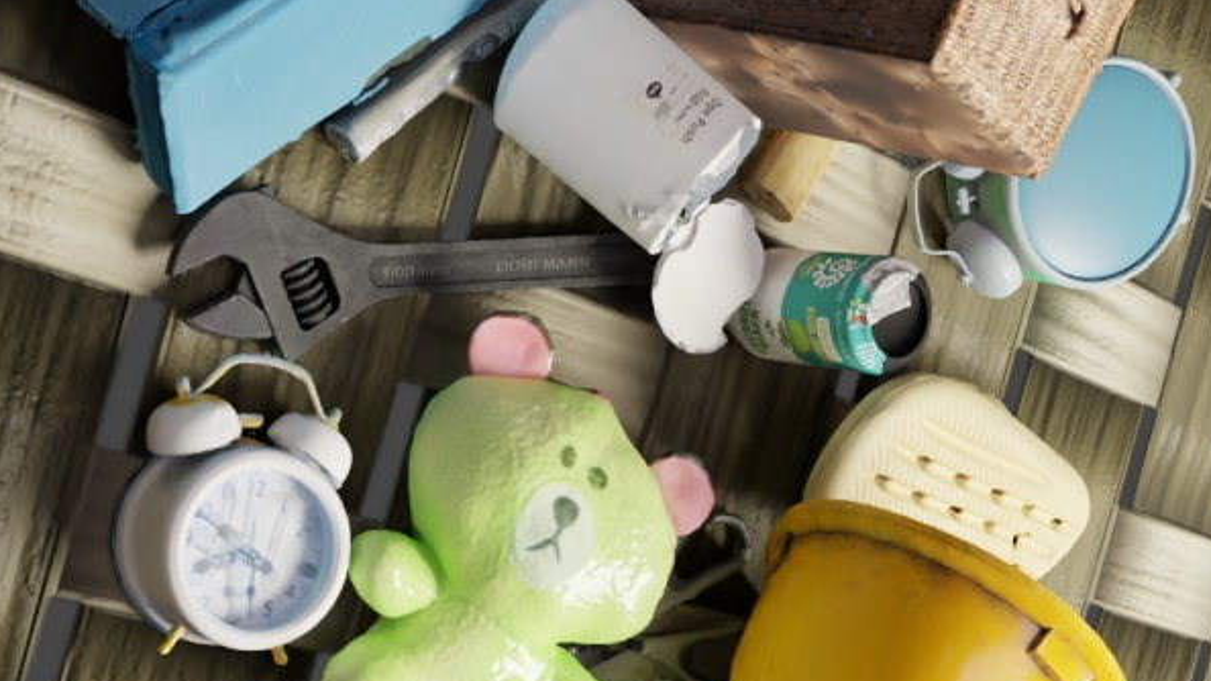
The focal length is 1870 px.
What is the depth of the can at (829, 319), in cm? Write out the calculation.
Endpoints: (741, 306), (927, 334)
Actual span ≈ 9.0 cm
Apparent span = sqrt((927 - 741)^2 + (334 - 306)^2) = 188 px
Depth = focal length * actual span / apparent span = 1870 * 9.0 / 188 = 89.5 cm
